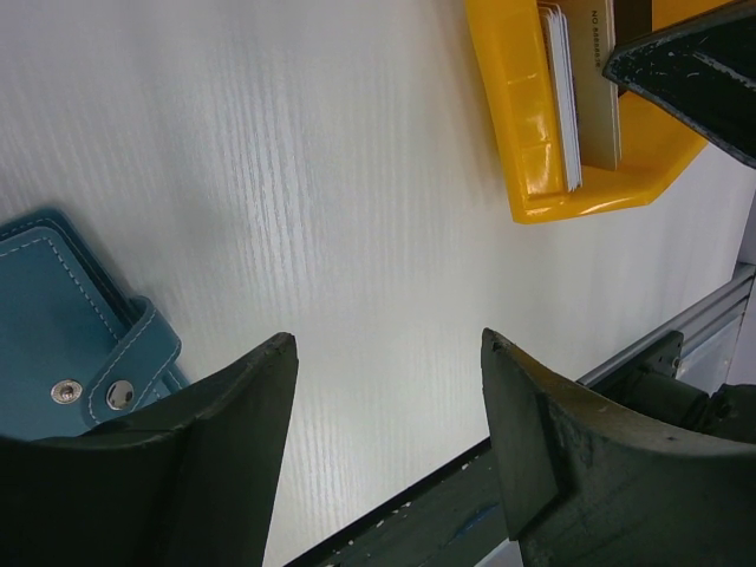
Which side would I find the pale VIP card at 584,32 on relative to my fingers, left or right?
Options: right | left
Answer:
right
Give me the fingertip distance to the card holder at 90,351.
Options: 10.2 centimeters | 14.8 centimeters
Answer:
10.2 centimeters
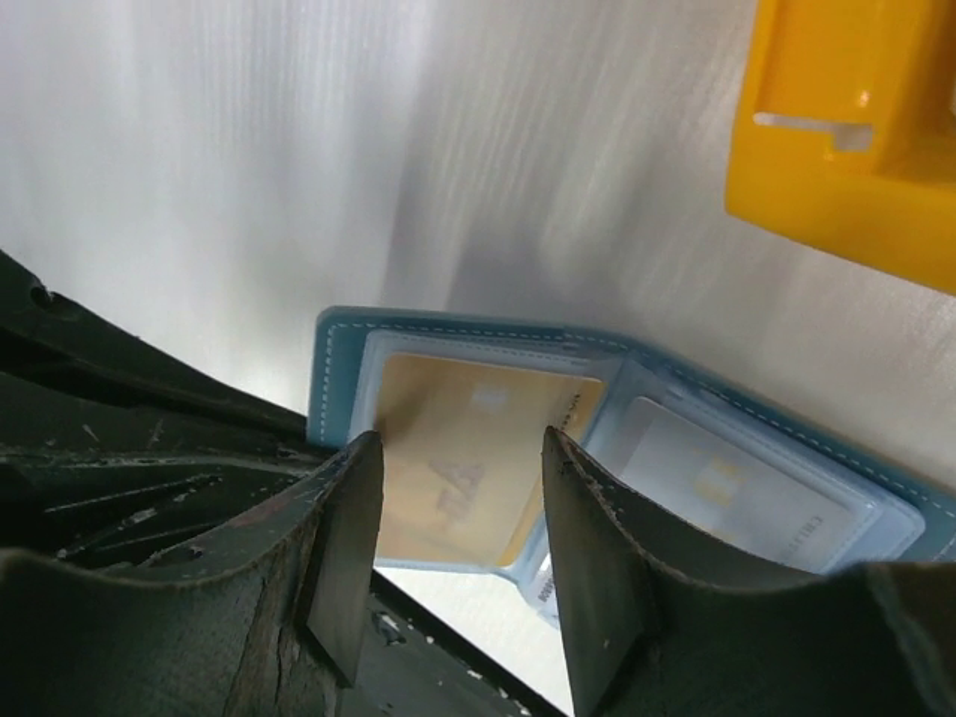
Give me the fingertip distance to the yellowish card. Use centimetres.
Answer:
0.5 centimeters
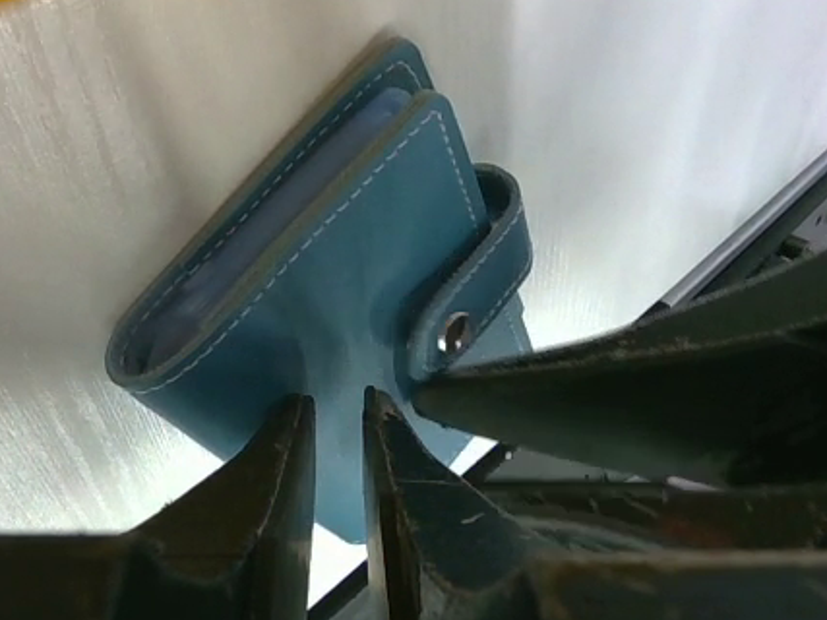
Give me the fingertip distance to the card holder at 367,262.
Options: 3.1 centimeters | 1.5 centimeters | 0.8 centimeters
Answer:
3.1 centimeters
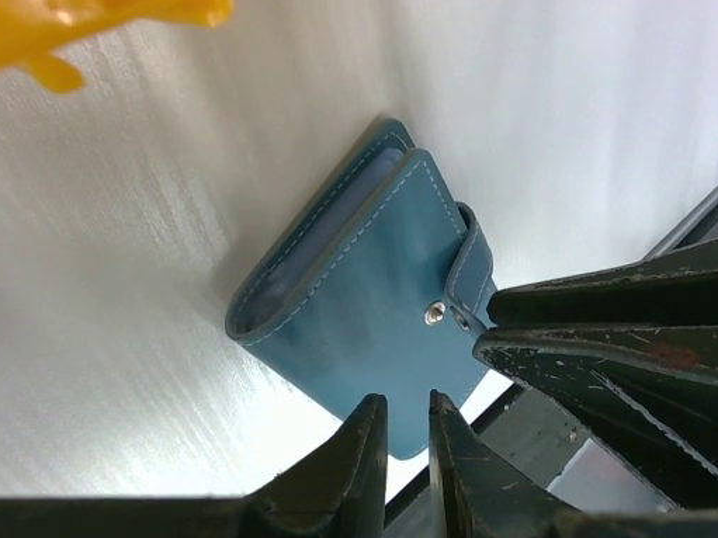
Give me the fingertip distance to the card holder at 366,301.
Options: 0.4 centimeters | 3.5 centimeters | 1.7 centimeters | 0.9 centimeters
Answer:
3.5 centimeters
